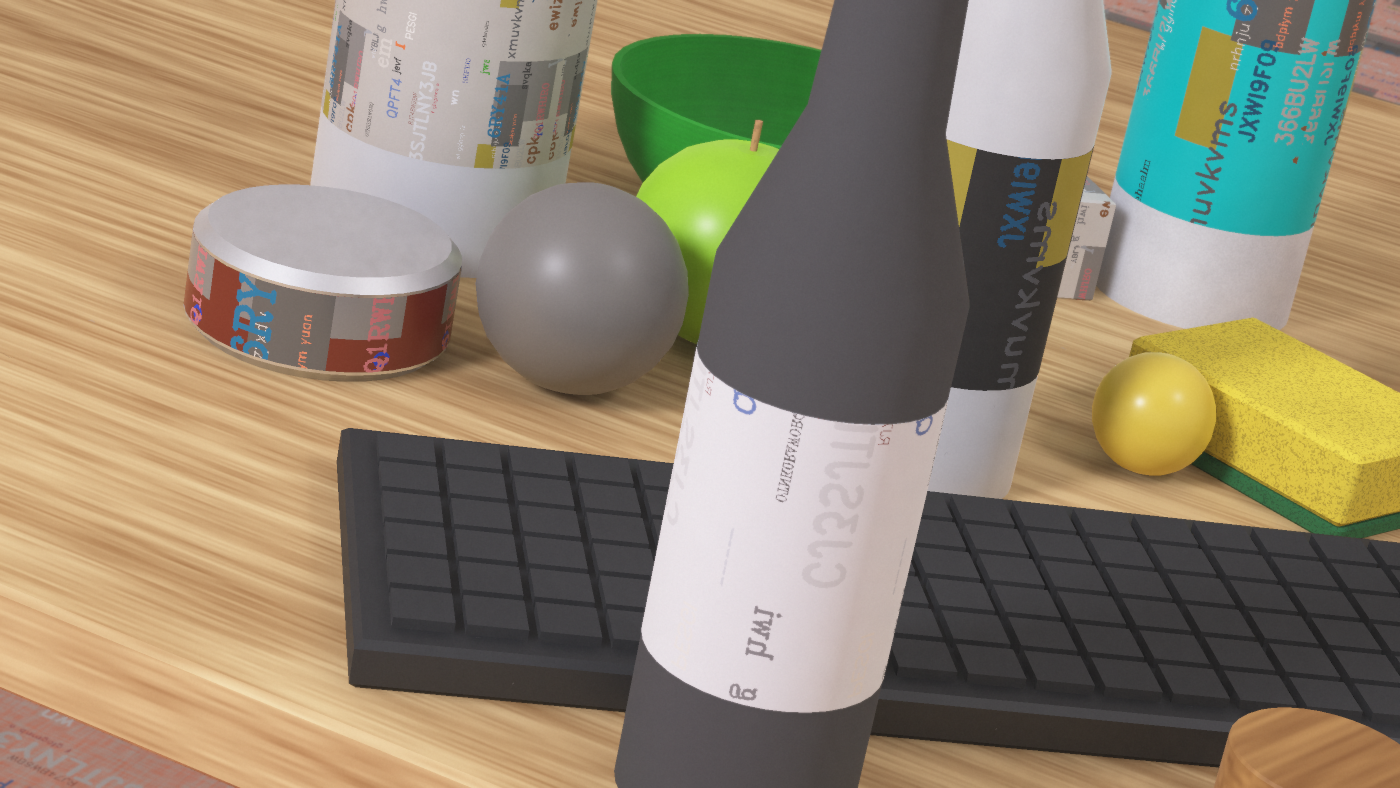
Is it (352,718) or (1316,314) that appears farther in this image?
(1316,314)

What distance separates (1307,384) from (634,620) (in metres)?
0.308

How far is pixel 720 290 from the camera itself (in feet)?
2.284

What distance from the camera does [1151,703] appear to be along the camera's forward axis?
0.813 meters

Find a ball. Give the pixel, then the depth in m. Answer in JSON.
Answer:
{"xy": [582, 288], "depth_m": 0.927}

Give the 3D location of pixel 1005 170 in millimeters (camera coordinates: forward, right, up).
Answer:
(896, 90, 65)

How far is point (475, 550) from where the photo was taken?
81.7cm

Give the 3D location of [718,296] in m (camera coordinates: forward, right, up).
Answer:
(0.697, 0.004, 0.022)

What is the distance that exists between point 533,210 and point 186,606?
0.662 feet

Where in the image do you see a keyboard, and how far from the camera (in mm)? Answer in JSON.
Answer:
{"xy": [973, 629], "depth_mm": 827}

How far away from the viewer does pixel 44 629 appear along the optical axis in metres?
0.784

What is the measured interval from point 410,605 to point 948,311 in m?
0.174

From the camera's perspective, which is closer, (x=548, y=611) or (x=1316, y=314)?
(x=548, y=611)

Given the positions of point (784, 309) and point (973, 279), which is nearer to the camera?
point (784, 309)

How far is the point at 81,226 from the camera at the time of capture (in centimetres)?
102.2

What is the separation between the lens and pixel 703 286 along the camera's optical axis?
989mm

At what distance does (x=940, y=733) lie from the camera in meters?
0.799

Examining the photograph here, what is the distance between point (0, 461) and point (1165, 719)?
12.91 inches

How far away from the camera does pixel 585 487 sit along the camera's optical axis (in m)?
0.865
